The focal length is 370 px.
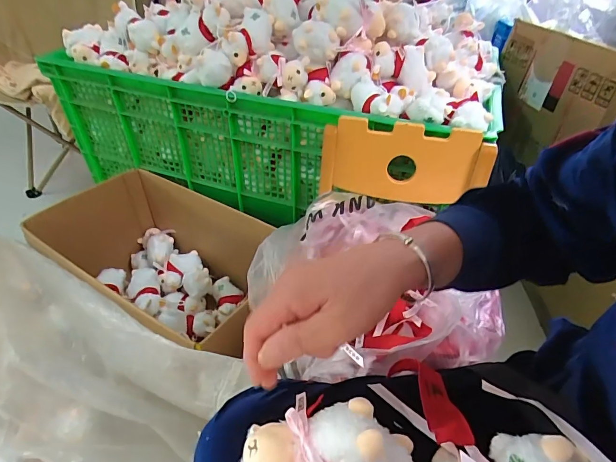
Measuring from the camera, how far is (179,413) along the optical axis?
2.182 feet

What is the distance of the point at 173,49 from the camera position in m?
0.792

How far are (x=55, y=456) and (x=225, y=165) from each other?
601mm

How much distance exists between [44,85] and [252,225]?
2.531 feet

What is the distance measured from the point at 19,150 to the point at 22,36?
40.4 cm

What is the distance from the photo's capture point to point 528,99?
2.939ft

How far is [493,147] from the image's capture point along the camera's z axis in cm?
59.7

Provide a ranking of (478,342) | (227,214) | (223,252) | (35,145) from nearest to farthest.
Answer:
(478,342), (227,214), (223,252), (35,145)

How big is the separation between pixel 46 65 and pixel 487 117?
920 millimetres

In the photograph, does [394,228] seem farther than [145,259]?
No

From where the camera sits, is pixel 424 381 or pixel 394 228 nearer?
pixel 424 381

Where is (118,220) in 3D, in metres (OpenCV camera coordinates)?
(-0.480, -0.026, 0.972)

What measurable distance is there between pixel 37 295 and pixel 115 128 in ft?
1.339

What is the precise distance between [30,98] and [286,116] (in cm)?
87.4

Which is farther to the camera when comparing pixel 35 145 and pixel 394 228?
pixel 35 145

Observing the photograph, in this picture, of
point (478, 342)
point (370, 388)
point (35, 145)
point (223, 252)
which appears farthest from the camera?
point (35, 145)

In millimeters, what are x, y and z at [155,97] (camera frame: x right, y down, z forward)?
(-320, -281, 800)

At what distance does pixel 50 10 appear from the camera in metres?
1.265

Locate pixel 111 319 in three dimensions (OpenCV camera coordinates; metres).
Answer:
(-0.320, 0.145, 0.626)

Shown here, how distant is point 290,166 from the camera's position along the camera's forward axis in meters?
0.792

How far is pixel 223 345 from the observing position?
58.1 centimetres

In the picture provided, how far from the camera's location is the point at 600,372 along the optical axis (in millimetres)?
273

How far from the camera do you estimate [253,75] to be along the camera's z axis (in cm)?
72.2
